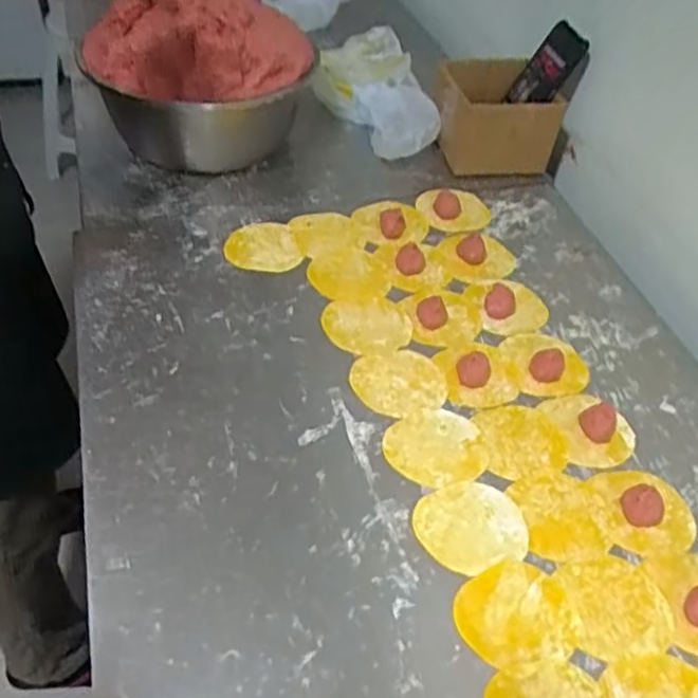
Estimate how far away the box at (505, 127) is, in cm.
95.1
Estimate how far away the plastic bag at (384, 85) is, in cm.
97.0
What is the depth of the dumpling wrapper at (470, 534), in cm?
57.6
